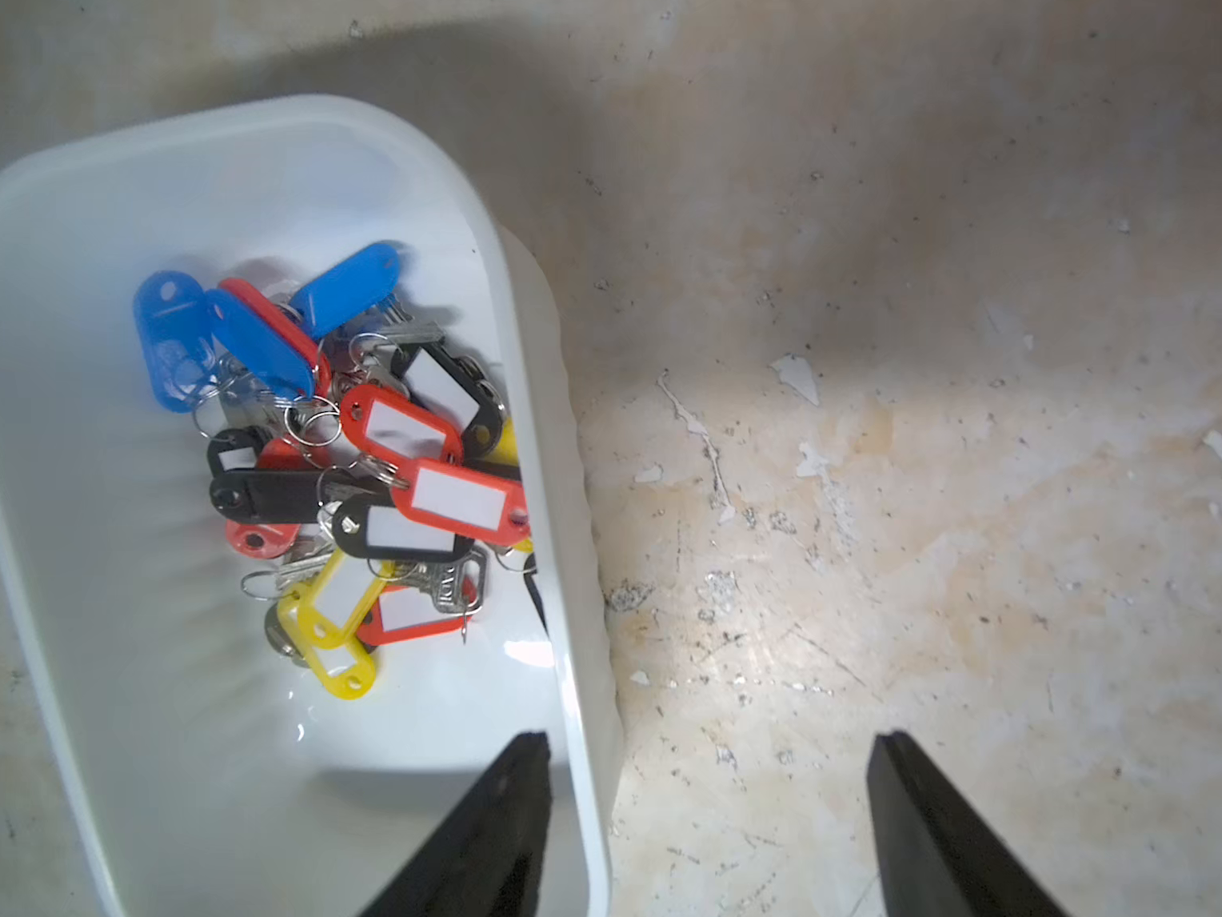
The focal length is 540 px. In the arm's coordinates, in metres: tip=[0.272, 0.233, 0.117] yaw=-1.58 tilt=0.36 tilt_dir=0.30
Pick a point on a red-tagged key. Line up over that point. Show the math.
Red-tagged key: pixel (470, 502)
Spot straight below the gripper: (723, 564)
Gap right in the image: about -0.092 m
Gap up in the image: about 0.023 m
Image right, in the arm's axes = (cos(yaw), sin(yaw)) = (cos(-1.58), sin(-1.58)) = (-0.009, -1.000)
Image up, in the arm's axes = (-sin(yaw), cos(yaw)) = (1.000, -0.009)
Move = gap right * image right + gap up * image up = -0.092 * (-0.009, -1.000) + 0.023 * (1.000, -0.009) = (0.024, 0.092) m
New position = tip + move = (0.272, 0.233) + (0.024, 0.092) = (0.296, 0.325) m
Distance to move = sqrt(0.024^2 + 0.092^2) = 0.095 m
Lined up before the move (within 0.02 m)? 0.095 >= 0.02, so no
